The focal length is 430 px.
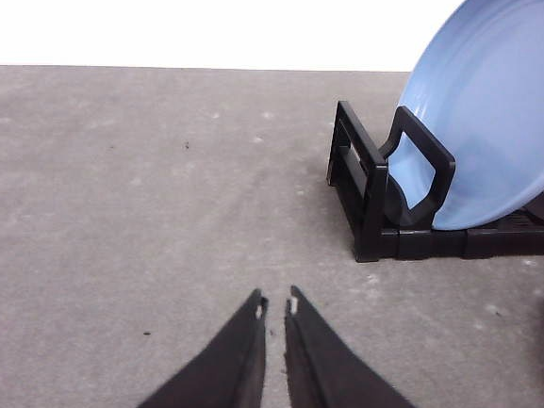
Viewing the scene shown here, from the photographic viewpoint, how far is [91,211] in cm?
35.4

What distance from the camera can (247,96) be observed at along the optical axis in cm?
60.2

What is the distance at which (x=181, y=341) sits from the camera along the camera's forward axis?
250 mm

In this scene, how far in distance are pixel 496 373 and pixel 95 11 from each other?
0.68m

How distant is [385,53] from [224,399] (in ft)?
2.38

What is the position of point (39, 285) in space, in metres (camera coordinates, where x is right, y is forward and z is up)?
(-0.152, 0.283, -0.053)

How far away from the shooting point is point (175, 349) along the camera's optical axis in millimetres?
245

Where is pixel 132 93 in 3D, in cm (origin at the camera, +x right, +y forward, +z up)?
(-19.1, 59.0, 15.2)

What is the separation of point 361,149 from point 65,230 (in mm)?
232

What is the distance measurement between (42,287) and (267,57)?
530 millimetres

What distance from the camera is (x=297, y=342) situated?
95 millimetres

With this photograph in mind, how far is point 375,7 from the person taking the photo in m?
0.67

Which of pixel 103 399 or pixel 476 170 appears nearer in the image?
pixel 103 399

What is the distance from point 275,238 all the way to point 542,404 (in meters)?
0.19

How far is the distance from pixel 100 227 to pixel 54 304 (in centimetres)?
8.1

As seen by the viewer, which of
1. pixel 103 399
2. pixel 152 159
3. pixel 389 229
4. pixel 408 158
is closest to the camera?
pixel 103 399

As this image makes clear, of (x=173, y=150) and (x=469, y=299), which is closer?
(x=469, y=299)

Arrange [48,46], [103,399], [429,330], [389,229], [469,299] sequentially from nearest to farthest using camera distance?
[103,399] → [429,330] → [469,299] → [389,229] → [48,46]

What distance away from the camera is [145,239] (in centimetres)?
32.6

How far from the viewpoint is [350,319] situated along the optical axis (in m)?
0.27

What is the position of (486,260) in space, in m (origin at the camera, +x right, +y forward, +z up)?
(0.161, 0.322, -0.042)

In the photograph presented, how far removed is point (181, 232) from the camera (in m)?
0.34
